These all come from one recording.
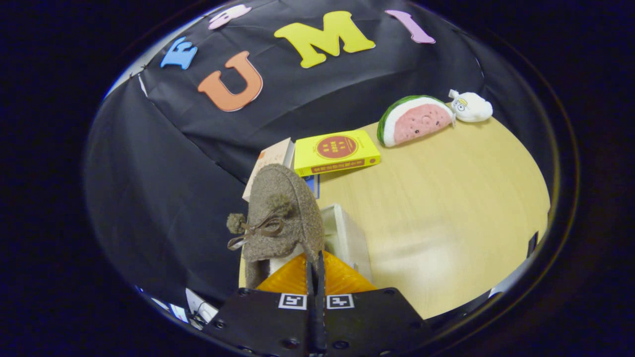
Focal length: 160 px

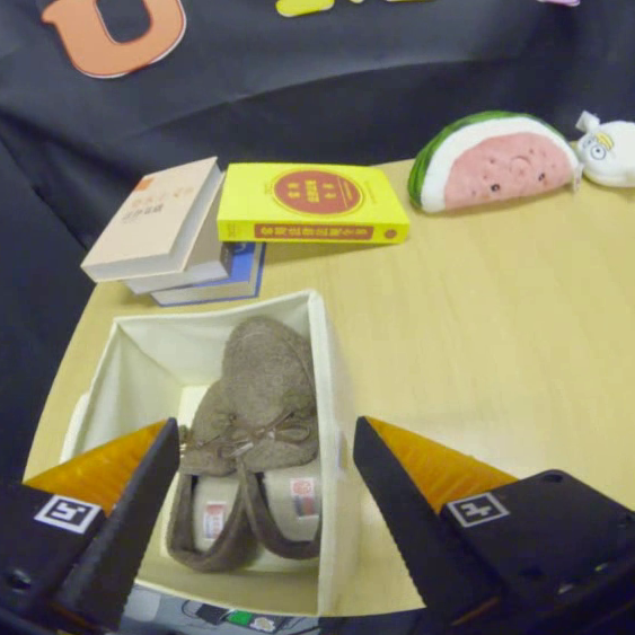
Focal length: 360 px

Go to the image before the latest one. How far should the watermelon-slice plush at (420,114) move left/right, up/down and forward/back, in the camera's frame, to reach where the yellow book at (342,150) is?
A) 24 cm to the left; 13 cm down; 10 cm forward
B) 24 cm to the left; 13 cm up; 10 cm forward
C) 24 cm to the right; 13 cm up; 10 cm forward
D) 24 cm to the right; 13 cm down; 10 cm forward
A)

